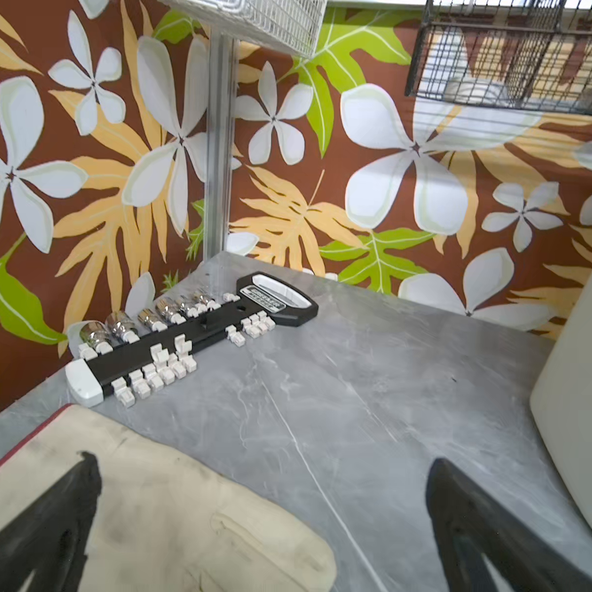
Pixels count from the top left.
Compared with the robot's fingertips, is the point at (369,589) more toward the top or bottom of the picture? bottom
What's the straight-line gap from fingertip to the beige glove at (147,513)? 171 mm
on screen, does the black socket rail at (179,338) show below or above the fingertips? above
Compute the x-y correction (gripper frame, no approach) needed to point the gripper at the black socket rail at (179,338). 88 mm left and 115 mm down
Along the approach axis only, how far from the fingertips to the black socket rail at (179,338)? 238 mm
